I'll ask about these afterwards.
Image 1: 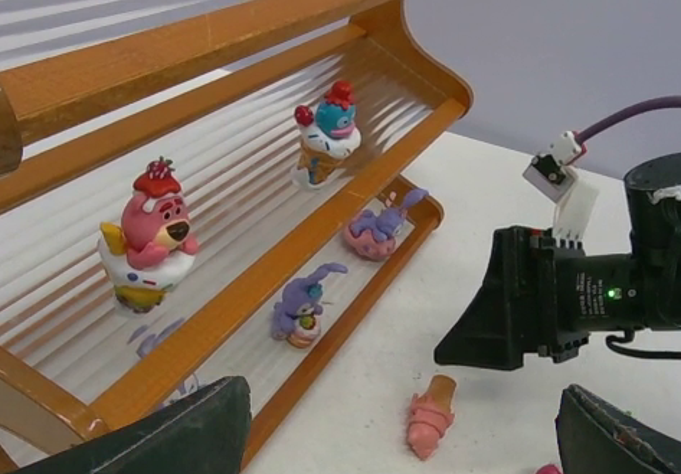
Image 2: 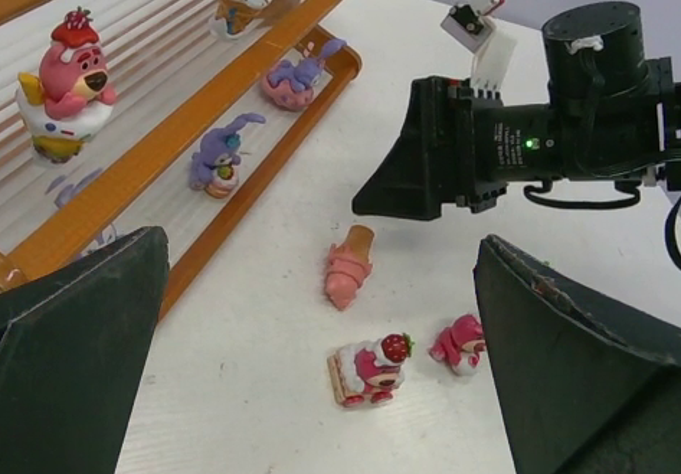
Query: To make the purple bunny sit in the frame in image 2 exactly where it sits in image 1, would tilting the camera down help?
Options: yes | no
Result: no
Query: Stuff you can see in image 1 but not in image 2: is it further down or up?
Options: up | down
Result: up
